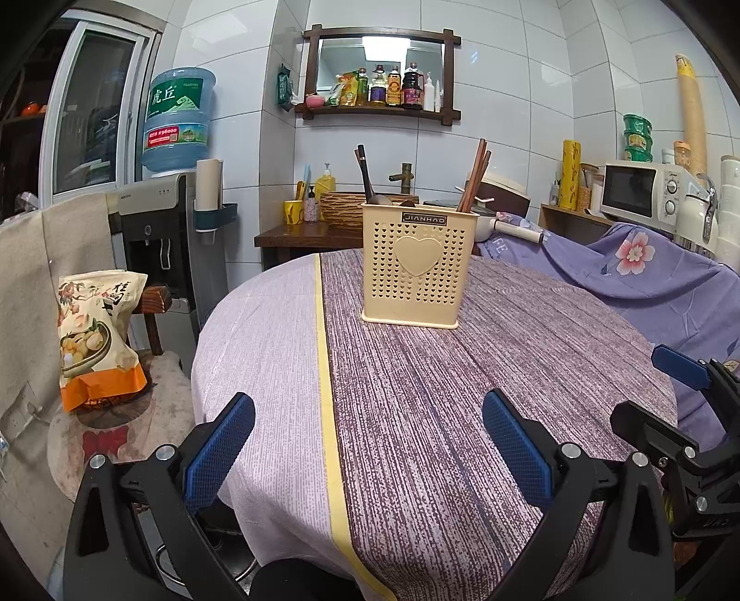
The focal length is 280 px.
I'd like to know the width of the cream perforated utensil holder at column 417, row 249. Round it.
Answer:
0.13 m
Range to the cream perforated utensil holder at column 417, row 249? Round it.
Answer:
0.33 m
